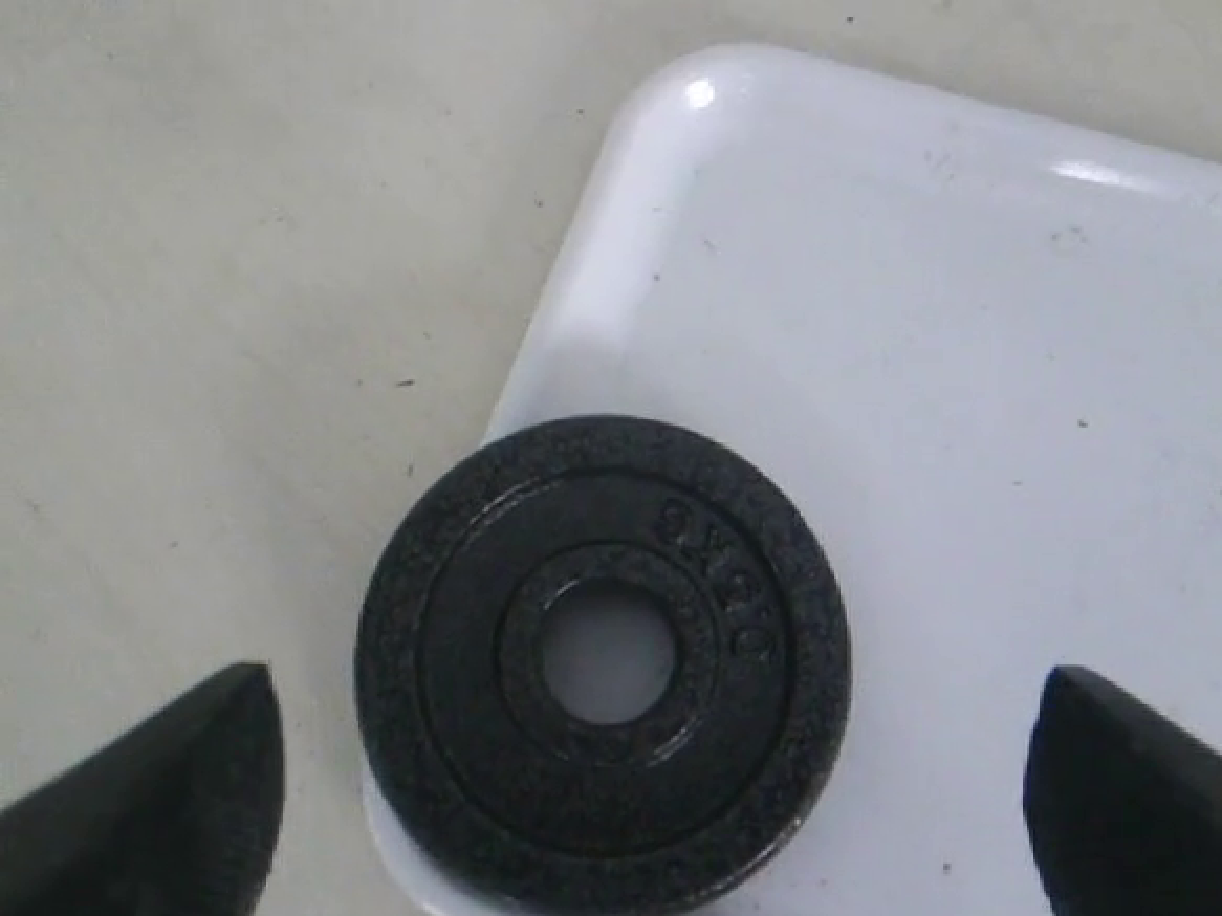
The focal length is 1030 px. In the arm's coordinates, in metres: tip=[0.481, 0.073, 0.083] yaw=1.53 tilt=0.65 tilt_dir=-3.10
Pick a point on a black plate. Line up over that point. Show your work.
Black plate: at (451, 694)
Where the gripper would land: (677, 747)
Error right in the picture ≈ -0.041 m
Error up in the picture ≈ 0.008 m
Picture right, in the arm's axes = (cos(yaw), sin(yaw)) = (cos(1.53), sin(1.53)) = (0.041, 0.999)
Picture up, in the arm's axes = (-sin(yaw), cos(yaw)) = (-0.999, 0.041)
Move = error right * picture right + error up * picture up = -0.041 * (0.041, 0.999) + 0.008 * (-0.999, 0.041) = (-0.010, -0.041) m
Target = tip + move = (0.481, 0.073) + (-0.010, -0.041) = (0.471, 0.032) m
Distance to move = sqrt((-0.010)^2 + (-0.041)^2) = 0.042 m
Lined up to begin with (within 0.02 m)? 0.042 >= 0.02, so no
